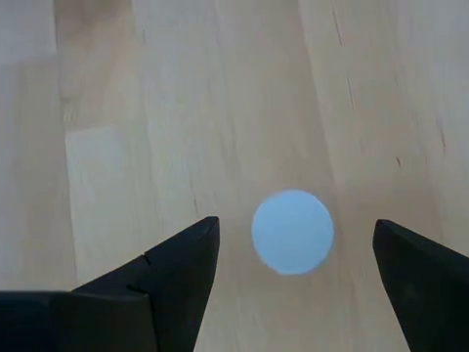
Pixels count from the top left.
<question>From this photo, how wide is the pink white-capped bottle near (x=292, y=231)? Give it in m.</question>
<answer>Something like 0.026 m.</answer>
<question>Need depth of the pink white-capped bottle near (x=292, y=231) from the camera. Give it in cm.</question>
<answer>9.9 cm.</answer>
